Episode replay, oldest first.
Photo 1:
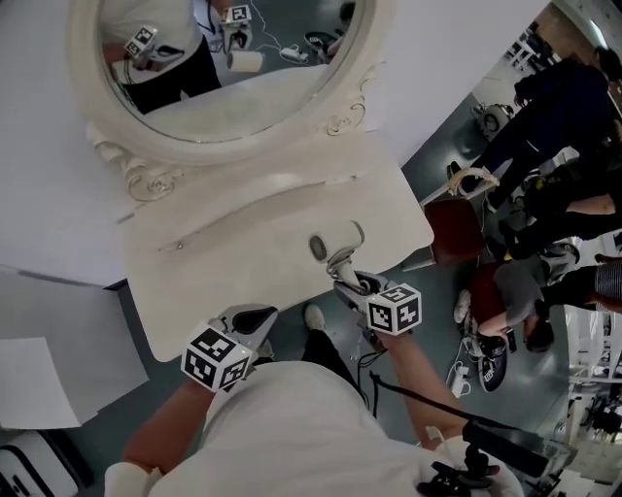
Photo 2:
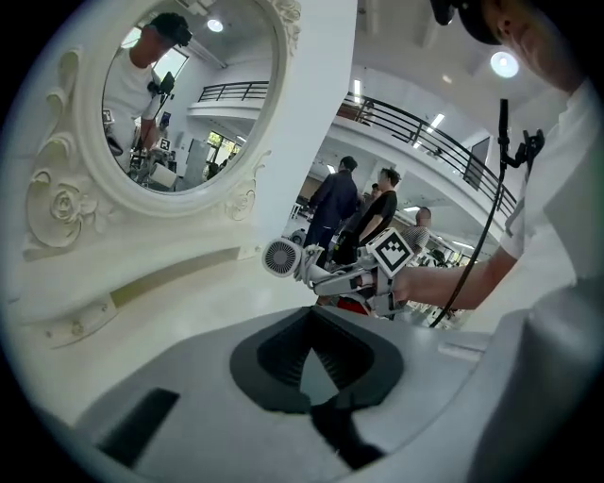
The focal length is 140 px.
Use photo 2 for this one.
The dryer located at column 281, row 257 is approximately 70 mm in width.
